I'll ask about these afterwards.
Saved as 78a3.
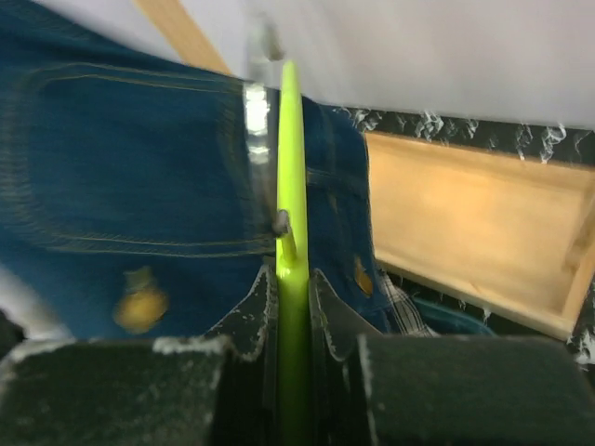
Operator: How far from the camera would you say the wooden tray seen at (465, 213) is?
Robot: Approximately 617 mm.
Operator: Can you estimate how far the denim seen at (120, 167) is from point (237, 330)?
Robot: Approximately 161 mm.
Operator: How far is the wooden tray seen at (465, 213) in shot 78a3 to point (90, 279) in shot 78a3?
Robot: Approximately 585 mm.
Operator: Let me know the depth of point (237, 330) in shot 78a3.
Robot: Approximately 83 mm.
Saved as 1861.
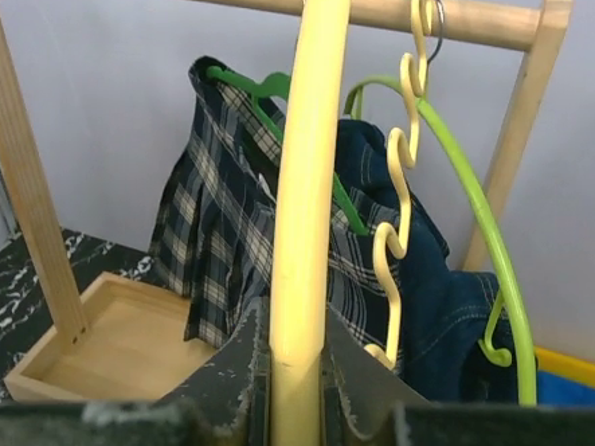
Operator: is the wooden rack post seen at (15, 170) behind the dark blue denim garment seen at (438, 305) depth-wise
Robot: Yep.
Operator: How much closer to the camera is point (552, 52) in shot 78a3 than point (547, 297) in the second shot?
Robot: 248 mm.
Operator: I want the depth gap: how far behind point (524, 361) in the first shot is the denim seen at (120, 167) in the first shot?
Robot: Approximately 173 mm.
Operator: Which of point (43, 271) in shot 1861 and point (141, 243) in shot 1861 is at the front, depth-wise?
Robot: Point (43, 271) in shot 1861.
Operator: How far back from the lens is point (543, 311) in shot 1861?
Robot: Approximately 774 mm.
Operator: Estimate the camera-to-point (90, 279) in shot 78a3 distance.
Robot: Approximately 175 mm.
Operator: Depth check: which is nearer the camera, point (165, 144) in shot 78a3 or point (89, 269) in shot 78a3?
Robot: Point (89, 269) in shot 78a3.
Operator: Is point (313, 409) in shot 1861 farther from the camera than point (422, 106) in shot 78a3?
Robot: Nope.
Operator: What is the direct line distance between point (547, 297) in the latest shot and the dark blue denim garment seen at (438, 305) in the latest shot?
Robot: Approximately 458 mm.
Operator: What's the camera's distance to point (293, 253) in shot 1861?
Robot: Approximately 105 mm.
